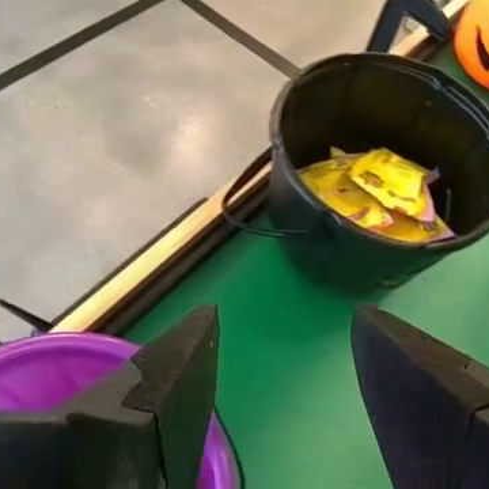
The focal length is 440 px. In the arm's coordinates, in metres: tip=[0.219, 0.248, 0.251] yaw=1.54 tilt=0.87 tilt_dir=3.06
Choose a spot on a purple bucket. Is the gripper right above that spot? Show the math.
Purple bucket: at (16, 387)
Going straight down, the gripper lands at: (249, 441)
Offset right in the image ≈ -0.131 m
Offset up in the image ≈ 0.015 m
Image right, in the arm's axes = (cos(yaw), sin(yaw)) = (cos(1.54), sin(1.54)) = (0.031, 1.000)
Image up, in the arm's axes = (-sin(yaw), cos(yaw)) = (-1.000, 0.031)
Move = offset right × image right + offset up × image up = -0.131 × (0.031, 1.000) + 0.015 × (-1.000, 0.031) = (-0.019, -0.131) m
Target = tip + move = (0.219, 0.248) + (-0.019, -0.131) = (0.200, 0.117) m
Distance to move = √((-0.019)² + (-0.131)²) = 0.132 m
Lined up (within 0.02 m)? 0.132 ≥ 0.02, so no
